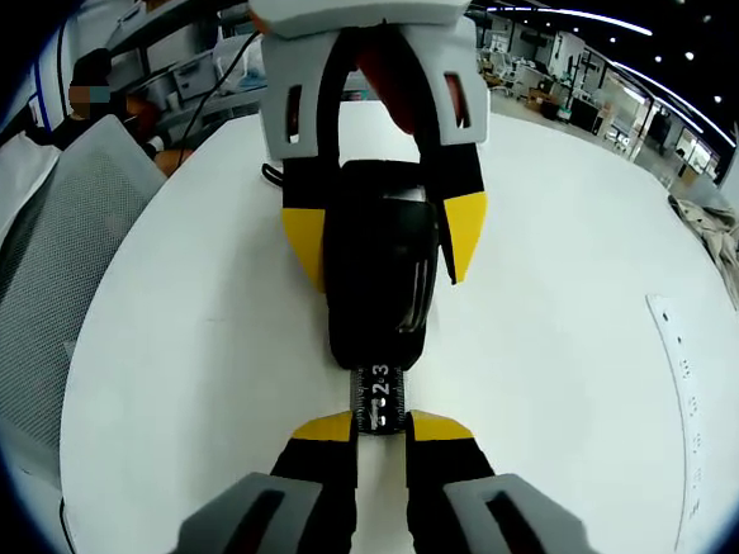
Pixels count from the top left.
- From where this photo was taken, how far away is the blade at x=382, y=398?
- 11.2 centimeters.
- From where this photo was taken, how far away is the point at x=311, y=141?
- 10.2 centimeters.
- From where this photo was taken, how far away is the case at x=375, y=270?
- 9.8 centimeters.
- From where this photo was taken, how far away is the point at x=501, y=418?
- 11.9 centimeters.
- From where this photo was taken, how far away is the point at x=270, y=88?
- 9.2 centimeters.
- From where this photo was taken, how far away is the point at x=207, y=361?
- 14.0 centimeters.
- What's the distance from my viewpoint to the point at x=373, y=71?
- 10.2 centimeters.
